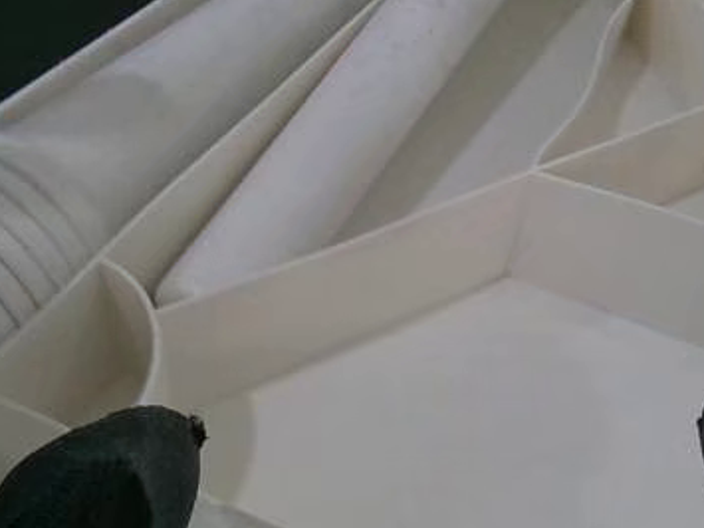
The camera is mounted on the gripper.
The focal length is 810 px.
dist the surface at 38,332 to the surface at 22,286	0.9 cm
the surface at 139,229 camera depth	17.7 cm
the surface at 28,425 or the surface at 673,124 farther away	the surface at 673,124
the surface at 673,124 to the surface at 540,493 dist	11.1 cm
